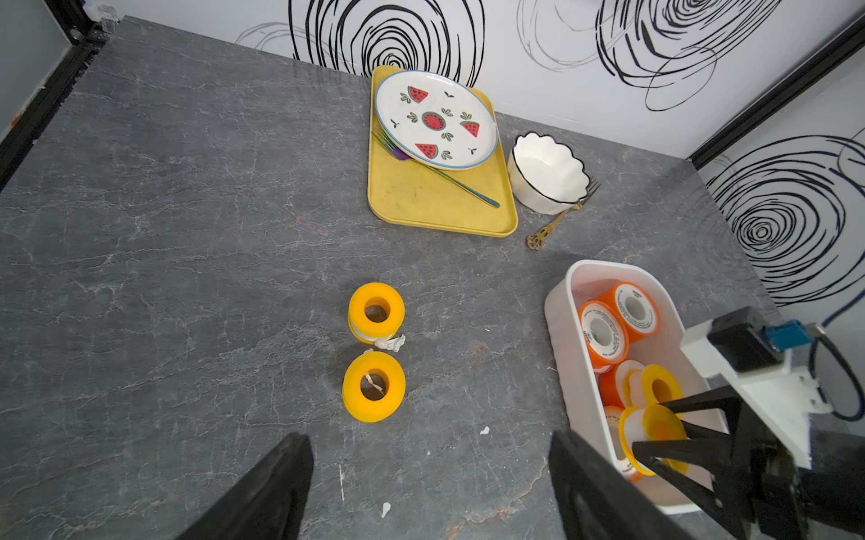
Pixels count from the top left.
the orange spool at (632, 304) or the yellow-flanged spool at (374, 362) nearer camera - The yellow-flanged spool
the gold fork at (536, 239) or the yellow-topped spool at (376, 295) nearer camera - The yellow-topped spool
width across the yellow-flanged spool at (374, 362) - 2.3 in
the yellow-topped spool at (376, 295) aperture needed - 2.3 in
